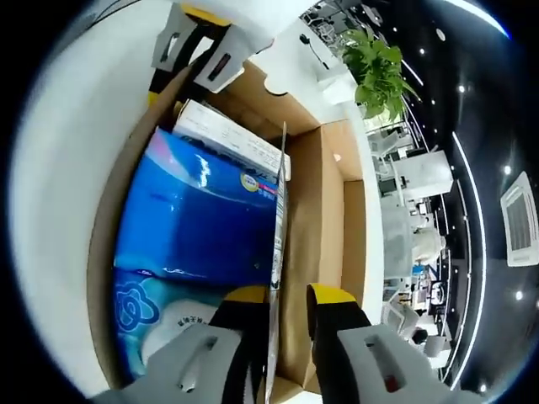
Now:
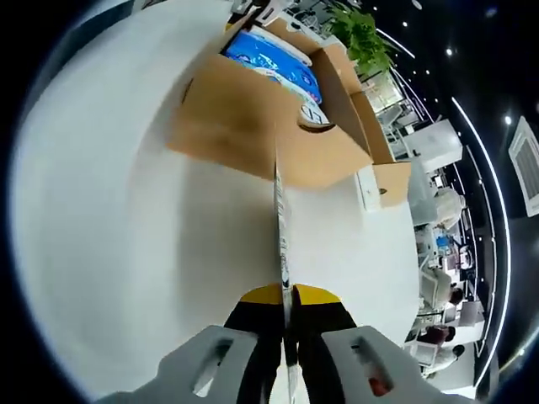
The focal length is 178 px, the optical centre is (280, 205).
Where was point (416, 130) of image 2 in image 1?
[409, 156]
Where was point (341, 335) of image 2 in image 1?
on the gripper
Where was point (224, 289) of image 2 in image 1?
out of view
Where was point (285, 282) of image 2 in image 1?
on the gripper
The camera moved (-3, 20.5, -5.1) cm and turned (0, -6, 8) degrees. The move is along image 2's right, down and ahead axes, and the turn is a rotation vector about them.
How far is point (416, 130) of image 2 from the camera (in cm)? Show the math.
Same point in image 1: (409, 156)
Lens distortion: too large to triangulate
Depth ≈ 350.7 cm
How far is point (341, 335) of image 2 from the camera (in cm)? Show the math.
Same point in image 1: it moves with the camera, so can't triangulate
Depth ≈ 5.4 cm
